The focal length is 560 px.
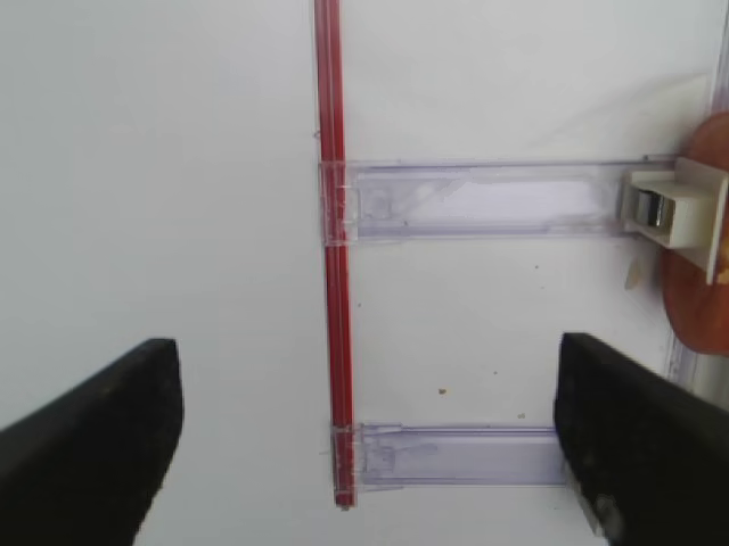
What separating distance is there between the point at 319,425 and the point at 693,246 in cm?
19.4

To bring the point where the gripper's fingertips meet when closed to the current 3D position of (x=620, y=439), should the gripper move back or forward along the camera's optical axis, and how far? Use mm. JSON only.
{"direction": "back", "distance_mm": 39}

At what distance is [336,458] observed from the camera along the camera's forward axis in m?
0.301

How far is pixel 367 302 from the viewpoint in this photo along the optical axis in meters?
0.270

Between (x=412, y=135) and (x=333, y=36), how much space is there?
5.3 centimetres

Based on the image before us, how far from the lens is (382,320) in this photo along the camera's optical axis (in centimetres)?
27.3

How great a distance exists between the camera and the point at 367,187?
0.252 metres

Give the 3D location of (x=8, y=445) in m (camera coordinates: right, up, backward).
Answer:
(-0.049, -0.027, -0.076)

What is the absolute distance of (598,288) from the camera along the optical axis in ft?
0.866

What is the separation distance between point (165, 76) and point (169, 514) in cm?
19.1

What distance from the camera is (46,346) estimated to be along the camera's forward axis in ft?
0.934

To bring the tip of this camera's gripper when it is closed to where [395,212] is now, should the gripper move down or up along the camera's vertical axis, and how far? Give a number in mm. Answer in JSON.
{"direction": "up", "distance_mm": 44}

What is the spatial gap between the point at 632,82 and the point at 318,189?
14.0cm

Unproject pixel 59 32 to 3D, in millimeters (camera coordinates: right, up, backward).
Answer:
(-128, 90, -235)

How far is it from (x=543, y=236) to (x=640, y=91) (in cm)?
7.2

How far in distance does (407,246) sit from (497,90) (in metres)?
0.079

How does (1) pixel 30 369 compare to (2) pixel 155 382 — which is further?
(1) pixel 30 369

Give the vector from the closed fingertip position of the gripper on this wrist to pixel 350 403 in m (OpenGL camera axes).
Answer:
(-0.009, -0.053, -0.168)

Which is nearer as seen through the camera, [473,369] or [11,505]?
[11,505]

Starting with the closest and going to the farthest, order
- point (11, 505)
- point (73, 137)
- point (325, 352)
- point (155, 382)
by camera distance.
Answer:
point (11, 505) < point (155, 382) < point (73, 137) < point (325, 352)

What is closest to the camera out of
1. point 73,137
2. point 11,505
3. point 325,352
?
point 11,505

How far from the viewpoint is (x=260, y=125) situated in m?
0.244

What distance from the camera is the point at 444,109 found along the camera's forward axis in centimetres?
23.9

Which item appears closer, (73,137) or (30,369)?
(73,137)

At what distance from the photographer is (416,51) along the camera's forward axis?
23.2 centimetres

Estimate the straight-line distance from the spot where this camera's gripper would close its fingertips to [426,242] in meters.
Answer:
0.144

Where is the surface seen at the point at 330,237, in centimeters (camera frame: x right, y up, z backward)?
(-1.6, 0.5, -26.0)
